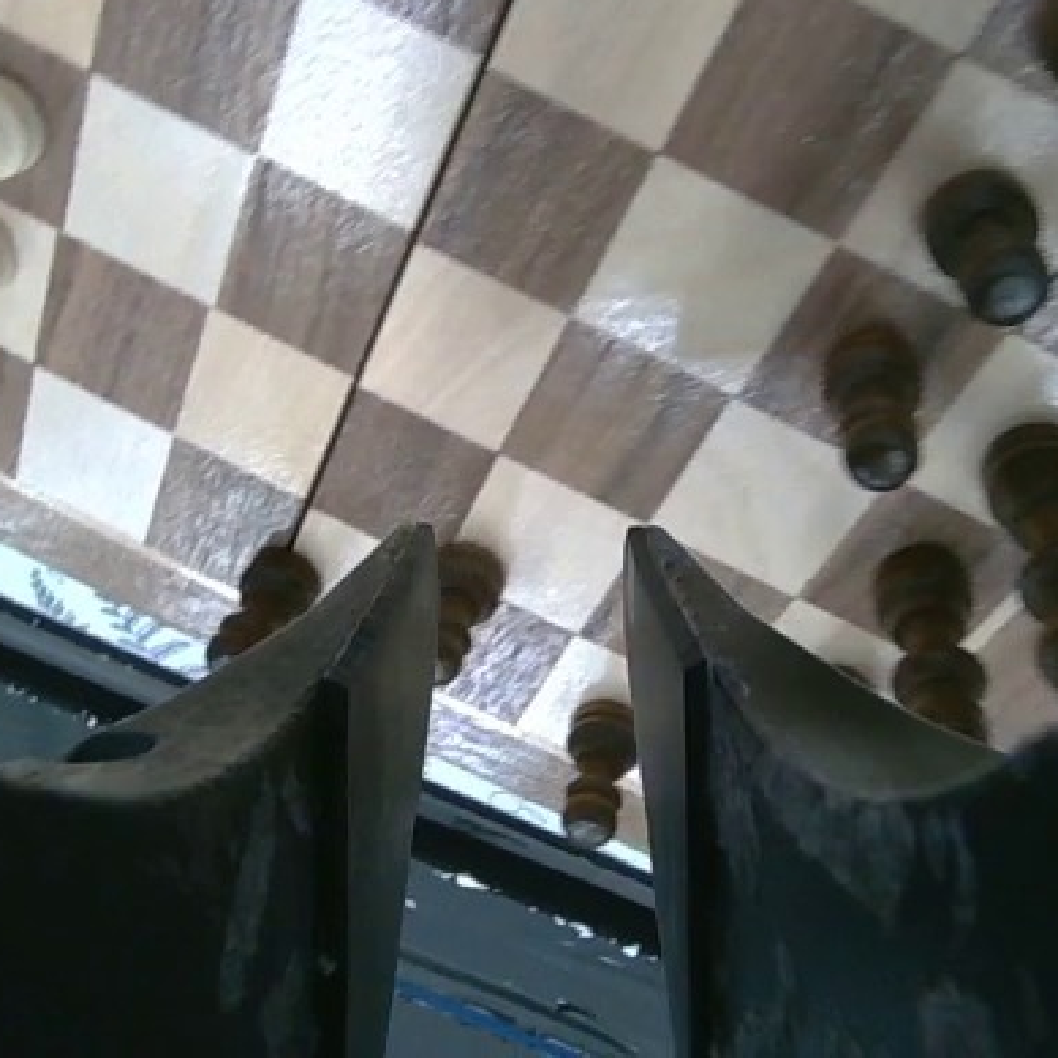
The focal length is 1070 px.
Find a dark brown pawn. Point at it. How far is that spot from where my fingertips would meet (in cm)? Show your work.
Where the fingertips would meet: at (523, 555), depth ≈ 14.9 cm
Dark brown pawn: at (599, 738), depth ≈ 21.0 cm
Ahead = object depth − fingertip depth = 21.0 − 14.9 = 6.1 cm
Right of the fingertips ≈ 1.4 cm
Down from the fingertips ≈ 4.4 cm
Total distance = √(ahead² + right² + down²) = √(6.1² + 1.4² + 4.4²) = 7.7 cm
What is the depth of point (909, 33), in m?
0.142
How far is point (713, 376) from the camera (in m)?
0.174
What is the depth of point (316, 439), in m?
0.197
